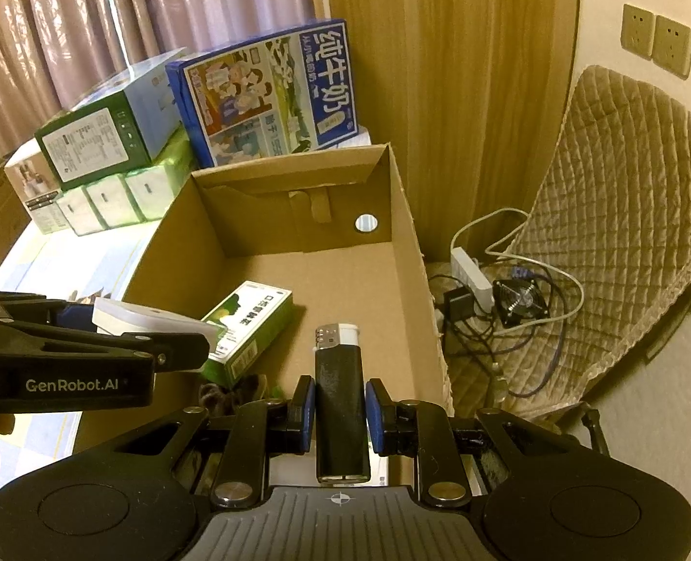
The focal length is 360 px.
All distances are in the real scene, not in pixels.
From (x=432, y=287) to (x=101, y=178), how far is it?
0.682 meters

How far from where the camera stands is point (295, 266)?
1.371 ft

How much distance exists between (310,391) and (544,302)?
2.376 ft

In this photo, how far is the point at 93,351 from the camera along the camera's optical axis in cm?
9.8

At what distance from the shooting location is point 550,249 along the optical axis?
68.2 centimetres

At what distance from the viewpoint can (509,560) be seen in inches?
1.46

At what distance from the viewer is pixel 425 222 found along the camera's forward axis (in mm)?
861

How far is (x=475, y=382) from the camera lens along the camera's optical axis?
631 millimetres

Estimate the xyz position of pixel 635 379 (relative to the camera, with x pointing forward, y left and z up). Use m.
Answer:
(0.517, -0.562, -0.181)

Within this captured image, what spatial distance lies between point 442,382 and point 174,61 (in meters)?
0.509

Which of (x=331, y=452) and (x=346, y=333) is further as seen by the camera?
(x=346, y=333)

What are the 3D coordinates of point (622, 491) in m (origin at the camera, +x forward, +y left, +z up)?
(0.044, -0.052, -0.038)

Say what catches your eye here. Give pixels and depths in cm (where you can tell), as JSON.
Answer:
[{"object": "white square box", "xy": [146, 318], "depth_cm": 15.9}, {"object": "open cardboard box", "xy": [406, 254]}, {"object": "green-and-white spray carton", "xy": [250, 331], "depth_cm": 29.9}, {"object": "quilted chair", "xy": [622, 216], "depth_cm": 45.8}, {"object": "black lighter", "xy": [340, 395], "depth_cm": 13.6}]

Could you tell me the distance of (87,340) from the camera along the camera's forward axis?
106mm

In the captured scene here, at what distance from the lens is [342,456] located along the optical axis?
11.5 cm

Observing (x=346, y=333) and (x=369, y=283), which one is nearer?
(x=346, y=333)

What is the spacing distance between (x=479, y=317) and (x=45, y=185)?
35.44 inches

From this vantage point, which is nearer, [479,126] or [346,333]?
[346,333]
